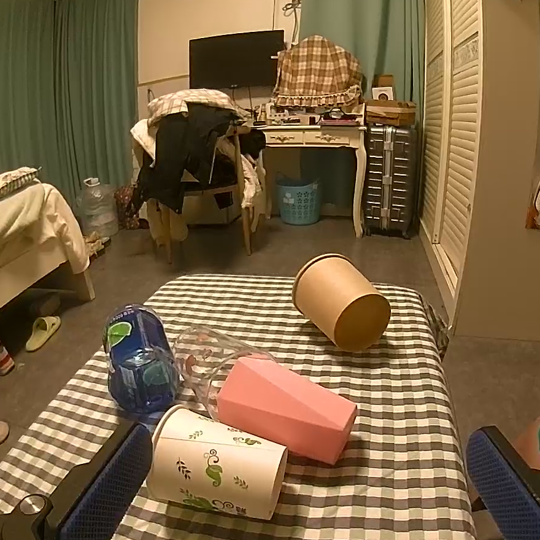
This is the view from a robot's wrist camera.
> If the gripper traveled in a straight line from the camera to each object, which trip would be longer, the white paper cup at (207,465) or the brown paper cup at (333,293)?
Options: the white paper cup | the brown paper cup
the brown paper cup
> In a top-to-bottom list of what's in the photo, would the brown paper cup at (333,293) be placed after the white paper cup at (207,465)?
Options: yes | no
no
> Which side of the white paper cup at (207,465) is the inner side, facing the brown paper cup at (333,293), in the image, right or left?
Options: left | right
right
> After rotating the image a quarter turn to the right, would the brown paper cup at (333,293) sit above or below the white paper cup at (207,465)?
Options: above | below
below
